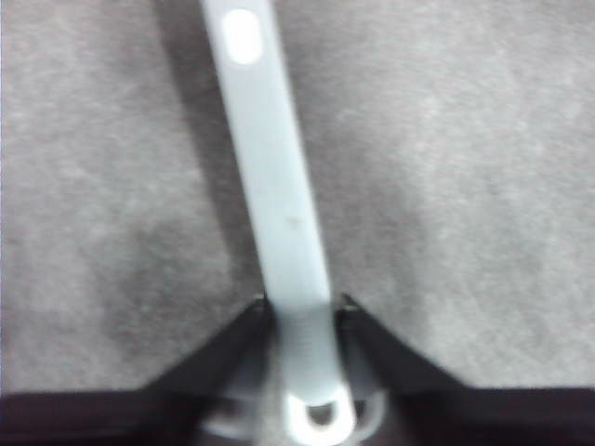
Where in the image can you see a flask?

No flask in view.

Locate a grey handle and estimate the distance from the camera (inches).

(280, 186), 4.6 inches

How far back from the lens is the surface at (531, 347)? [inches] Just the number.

5.7

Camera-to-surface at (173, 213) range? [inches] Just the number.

5.5

